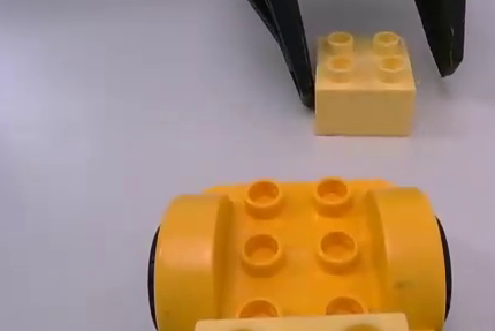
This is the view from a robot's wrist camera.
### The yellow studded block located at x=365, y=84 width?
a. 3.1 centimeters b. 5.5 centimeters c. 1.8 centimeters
a

